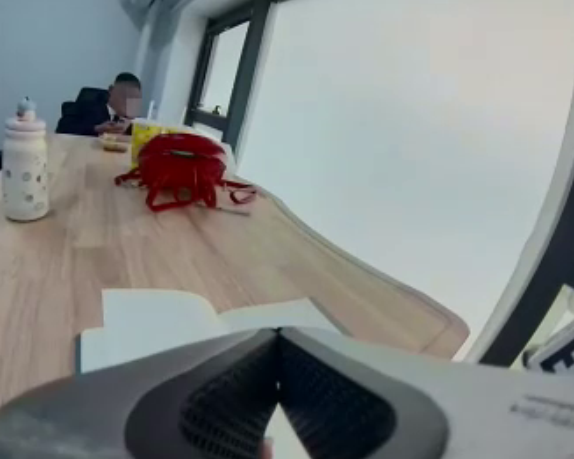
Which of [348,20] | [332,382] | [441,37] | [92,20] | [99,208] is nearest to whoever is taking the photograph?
[332,382]

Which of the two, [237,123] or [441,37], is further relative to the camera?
[237,123]

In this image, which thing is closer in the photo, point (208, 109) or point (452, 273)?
point (452, 273)

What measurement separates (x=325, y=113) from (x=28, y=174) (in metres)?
1.07

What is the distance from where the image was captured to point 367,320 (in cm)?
38.4

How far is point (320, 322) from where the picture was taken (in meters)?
0.35

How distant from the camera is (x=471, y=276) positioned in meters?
0.70

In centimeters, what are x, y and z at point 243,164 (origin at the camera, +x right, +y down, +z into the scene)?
(-27.9, -41.3, 164.0)

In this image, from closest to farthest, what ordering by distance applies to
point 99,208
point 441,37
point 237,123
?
point 99,208, point 441,37, point 237,123

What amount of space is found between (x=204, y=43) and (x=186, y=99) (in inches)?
21.18

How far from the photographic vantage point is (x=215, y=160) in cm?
59.1

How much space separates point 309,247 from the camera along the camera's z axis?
0.57 meters

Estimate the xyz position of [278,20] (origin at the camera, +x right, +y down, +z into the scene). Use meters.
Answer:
(-0.037, -1.252, 1.304)

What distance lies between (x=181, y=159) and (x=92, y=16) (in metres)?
3.08

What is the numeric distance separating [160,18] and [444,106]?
286.3cm

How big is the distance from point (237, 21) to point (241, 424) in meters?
2.08

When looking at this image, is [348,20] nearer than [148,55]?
Yes

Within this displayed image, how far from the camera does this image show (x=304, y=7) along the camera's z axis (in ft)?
3.71

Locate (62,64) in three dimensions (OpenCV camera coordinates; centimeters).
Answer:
(-238.0, -168.1, 191.6)

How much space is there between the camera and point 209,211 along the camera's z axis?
600 millimetres

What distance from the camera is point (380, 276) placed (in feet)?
1.74

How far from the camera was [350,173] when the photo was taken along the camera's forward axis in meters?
1.02

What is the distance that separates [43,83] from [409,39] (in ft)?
10.92
